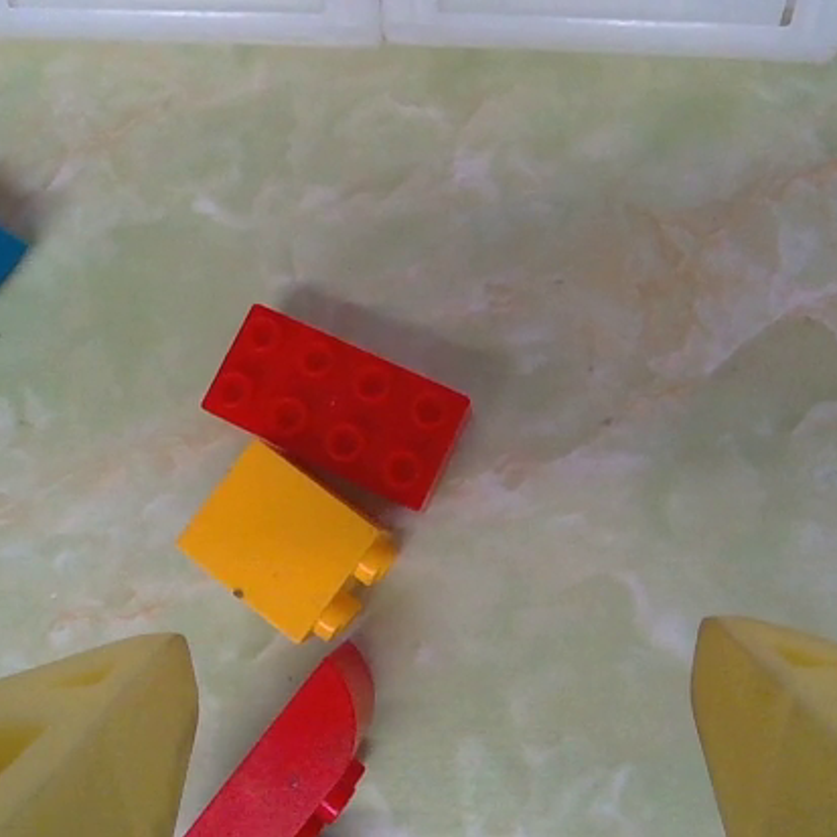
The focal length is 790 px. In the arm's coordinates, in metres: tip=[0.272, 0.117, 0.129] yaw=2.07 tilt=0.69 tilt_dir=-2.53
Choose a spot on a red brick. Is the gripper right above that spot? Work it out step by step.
Red brick: at (337, 404)
Spot straight below the gripper: (485, 604)
Error right in the image ≈ -0.035 m
Error up in the image ≈ 0.051 m
Image right, in the arm's axes = (cos(yaw), sin(yaw)) = (cos(2.07), sin(2.07)) = (-0.479, 0.878)
Image up, in the arm's axes = (-sin(yaw), cos(yaw)) = (-0.878, -0.479)
Move = error right * image right + error up * image up = -0.035 * (-0.479, 0.878) + 0.051 * (-0.878, -0.479) = (-0.028, -0.055) m
New position = tip + move = (0.272, 0.117) + (-0.028, -0.055) = (0.244, 0.062) m
Length of the move = sqrt((-0.028)^2 + (-0.055)^2) = 0.062 m
Lined up (within 0.02 m)? 0.062 >= 0.02, so no
